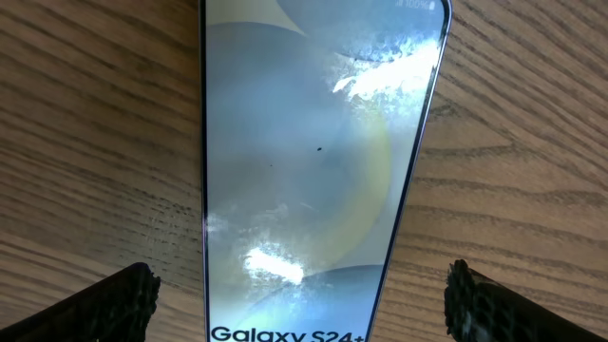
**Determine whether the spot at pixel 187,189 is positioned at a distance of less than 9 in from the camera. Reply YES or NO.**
YES

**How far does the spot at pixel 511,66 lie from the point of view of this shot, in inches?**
The spot at pixel 511,66 sits about 4.3 in away.

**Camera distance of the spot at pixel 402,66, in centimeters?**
It's roughly 9.8 cm from the lens.

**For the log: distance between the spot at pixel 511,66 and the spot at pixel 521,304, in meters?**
About 0.083 m, straight-line.

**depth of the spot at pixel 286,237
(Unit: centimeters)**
The camera is 12.0 cm from the spot at pixel 286,237.

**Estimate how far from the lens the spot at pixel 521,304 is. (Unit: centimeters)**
It's roughly 6.8 cm from the lens.

